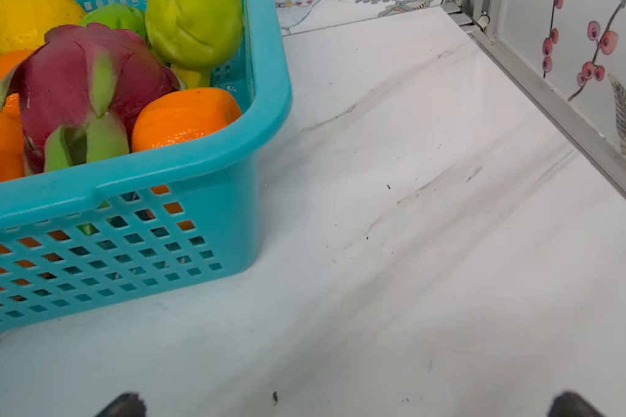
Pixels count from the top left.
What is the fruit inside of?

A teal plastic basket

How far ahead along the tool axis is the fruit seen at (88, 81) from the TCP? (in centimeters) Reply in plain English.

Ignoring sideways offset, the fruit seen at (88, 81) is ahead of the fingertips along the approach axis by 15.1 centimeters.

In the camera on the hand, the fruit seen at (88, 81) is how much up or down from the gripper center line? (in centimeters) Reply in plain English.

Relative to where the jaws point in the wrist view, the fruit seen at (88, 81) is 3.5 centimeters up.

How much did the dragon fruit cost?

I can't tell its price from the photo.

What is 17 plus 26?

17 plus 26 is 43.

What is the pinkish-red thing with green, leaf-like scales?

A dragon fruit

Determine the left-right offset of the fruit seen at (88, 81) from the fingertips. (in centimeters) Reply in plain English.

The left-right offset of the fruit seen at (88, 81) with respect to the end effector is 12.8 centimeters to the left.

